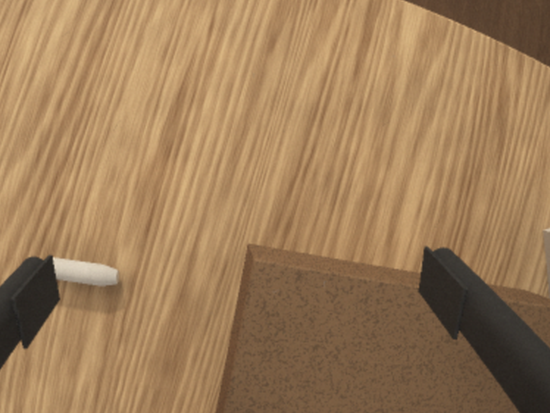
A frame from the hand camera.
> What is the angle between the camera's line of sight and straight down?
6°
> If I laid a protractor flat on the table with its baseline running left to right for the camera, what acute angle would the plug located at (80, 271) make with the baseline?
7°
